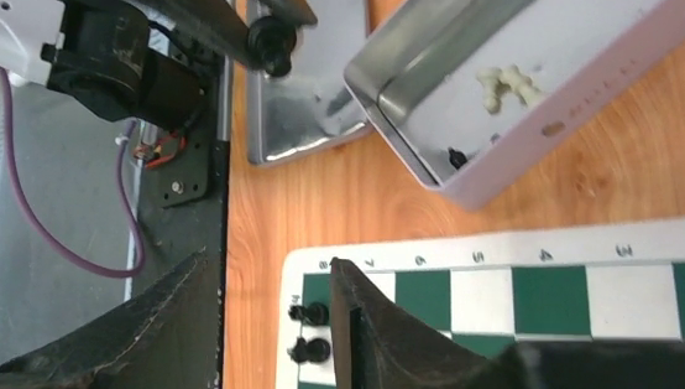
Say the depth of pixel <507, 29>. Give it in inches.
Looks like 13.7 inches.
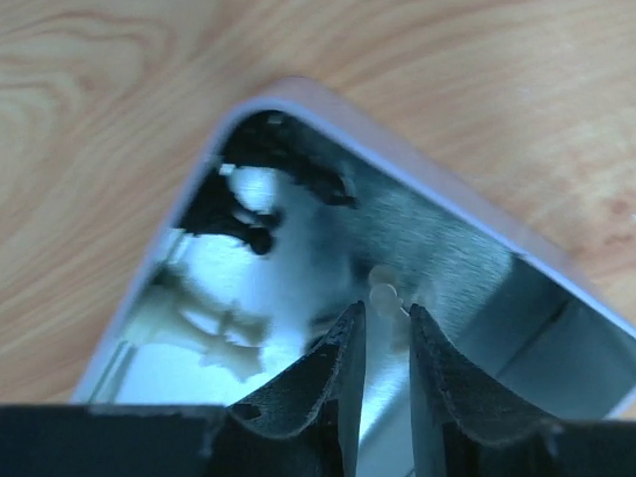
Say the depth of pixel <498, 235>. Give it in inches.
Looks like 5.4 inches.
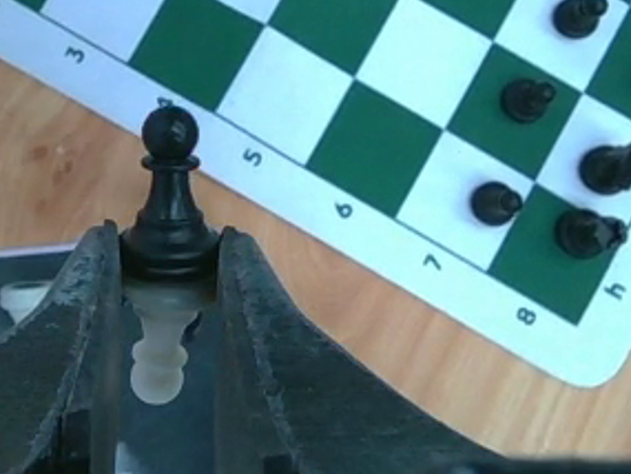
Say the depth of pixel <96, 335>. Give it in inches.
Looks like 3.9 inches.
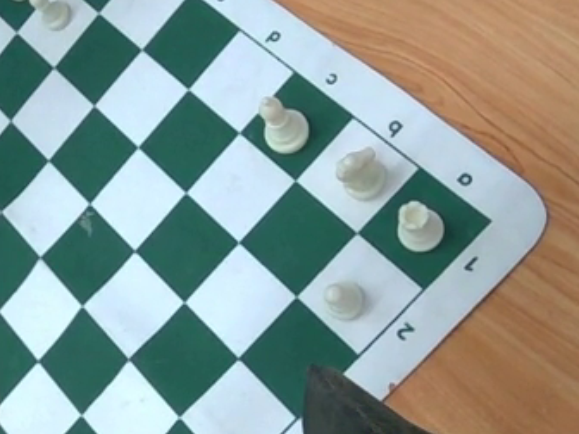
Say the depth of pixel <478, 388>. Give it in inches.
Looks like 11.5 inches.
